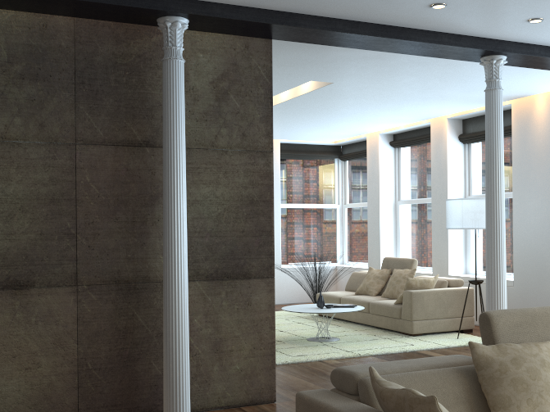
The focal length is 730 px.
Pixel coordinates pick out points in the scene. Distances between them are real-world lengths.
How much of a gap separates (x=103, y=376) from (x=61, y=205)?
4.14ft

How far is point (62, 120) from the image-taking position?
203 inches

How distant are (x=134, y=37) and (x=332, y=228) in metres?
9.16

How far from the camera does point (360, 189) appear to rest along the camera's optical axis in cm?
1370

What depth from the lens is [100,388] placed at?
519 cm

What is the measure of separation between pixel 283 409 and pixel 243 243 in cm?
132

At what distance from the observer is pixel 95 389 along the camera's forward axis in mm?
5173

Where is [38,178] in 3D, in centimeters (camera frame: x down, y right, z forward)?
(-19, -164, 507)

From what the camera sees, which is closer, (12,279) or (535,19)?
(12,279)

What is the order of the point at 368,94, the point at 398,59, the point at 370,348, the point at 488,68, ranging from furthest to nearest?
the point at 368,94
the point at 370,348
the point at 398,59
the point at 488,68

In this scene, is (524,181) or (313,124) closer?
(524,181)

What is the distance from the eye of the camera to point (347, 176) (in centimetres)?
1415

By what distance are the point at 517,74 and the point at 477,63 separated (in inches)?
30.2

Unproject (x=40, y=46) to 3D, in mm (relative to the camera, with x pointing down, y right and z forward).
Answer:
(-1109, -1627, 5107)

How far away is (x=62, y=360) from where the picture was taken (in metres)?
5.09

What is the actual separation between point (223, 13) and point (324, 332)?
5.30 metres

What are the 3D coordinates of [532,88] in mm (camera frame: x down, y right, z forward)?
(-1371, 3014, 8512)

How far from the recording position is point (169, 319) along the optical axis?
202 inches

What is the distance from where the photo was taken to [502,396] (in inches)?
134

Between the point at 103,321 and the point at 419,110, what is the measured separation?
619 cm

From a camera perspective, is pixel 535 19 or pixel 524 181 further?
pixel 524 181

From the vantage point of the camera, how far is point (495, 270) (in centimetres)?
636

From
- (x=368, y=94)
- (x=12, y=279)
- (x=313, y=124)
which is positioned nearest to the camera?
(x=12, y=279)
